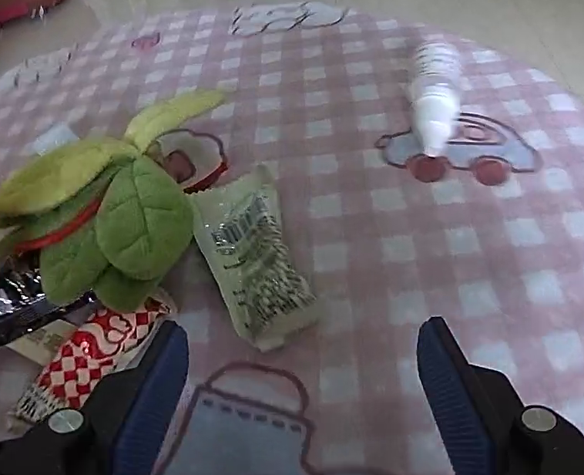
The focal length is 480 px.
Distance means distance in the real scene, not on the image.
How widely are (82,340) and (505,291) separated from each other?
147 millimetres

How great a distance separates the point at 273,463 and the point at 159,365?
5.8cm

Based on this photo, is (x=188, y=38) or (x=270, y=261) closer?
(x=270, y=261)

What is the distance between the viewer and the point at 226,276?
0.524ft

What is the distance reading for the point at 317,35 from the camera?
0.938 feet

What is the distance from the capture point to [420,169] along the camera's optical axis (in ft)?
0.645

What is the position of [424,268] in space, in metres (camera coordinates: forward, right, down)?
(0.167, 0.047, 0.011)

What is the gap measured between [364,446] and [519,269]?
0.083m

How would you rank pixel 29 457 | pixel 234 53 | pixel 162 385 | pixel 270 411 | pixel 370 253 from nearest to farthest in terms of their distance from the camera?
pixel 29 457
pixel 162 385
pixel 270 411
pixel 370 253
pixel 234 53

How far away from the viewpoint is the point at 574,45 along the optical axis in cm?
152.6

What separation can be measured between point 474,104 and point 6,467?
23.0 cm

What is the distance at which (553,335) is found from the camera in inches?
5.51

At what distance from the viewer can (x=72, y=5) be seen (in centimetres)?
256.2

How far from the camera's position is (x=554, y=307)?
14.6 centimetres

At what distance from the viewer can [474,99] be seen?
217 mm

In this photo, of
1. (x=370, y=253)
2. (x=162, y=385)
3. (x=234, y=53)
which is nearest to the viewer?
(x=162, y=385)

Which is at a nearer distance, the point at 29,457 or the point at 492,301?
the point at 29,457

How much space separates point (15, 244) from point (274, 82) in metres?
0.168

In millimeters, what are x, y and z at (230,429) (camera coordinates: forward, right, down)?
(140, -19, 60)

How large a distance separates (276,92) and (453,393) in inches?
7.92

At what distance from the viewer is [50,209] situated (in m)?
0.146

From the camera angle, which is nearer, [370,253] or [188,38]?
[370,253]

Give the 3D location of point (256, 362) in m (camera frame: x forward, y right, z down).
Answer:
(0.154, -0.012, 0.042)
